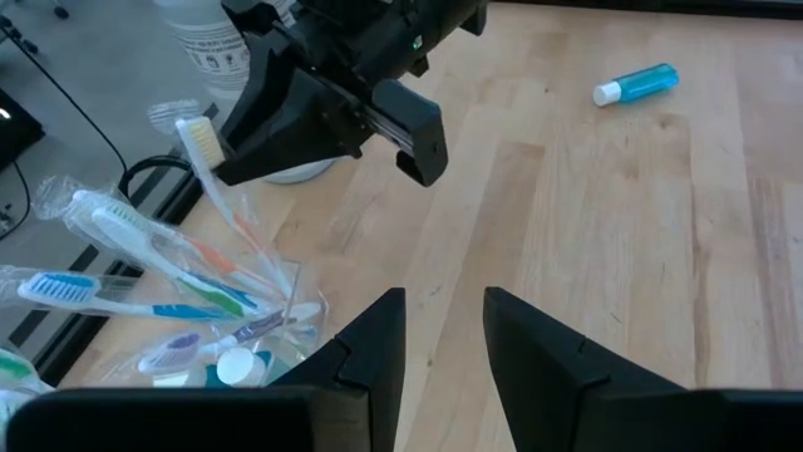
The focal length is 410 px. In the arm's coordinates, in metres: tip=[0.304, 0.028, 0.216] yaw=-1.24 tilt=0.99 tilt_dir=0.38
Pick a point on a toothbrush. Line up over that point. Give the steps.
Toothbrush: pixel (65, 290)
Where the gripper would land: (446, 442)
Error right in the picture: about -0.197 m
Error up in the picture: about 0.052 m
Picture right, in the arm's axes = (cos(yaw), sin(yaw)) = (cos(-1.24), sin(-1.24)) = (0.325, -0.946)
Picture up, in the arm's axes = (-sin(yaw), cos(yaw)) = (0.946, 0.325)
Move = error right * picture right + error up * picture up = -0.197 * (0.325, -0.946) + 0.052 * (0.946, 0.325) = (-0.015, 0.203) m
New position = tip + move = (0.304, 0.028) + (-0.015, 0.203) = (0.289, 0.231) m
Distance to move = sqrt((-0.015)^2 + 0.203^2) = 0.204 m
Lined up already (within 0.02 m)? 0.204 >= 0.02, so no
